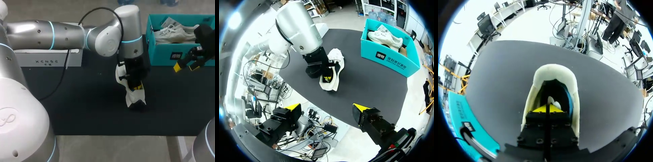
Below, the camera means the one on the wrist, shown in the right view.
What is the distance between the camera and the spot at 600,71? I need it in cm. 18.1
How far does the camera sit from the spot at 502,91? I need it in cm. 18.8
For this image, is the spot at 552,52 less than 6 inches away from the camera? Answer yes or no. no
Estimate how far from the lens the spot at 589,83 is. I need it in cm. 17.4
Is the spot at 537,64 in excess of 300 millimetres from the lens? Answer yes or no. no
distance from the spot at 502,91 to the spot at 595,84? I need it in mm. 279
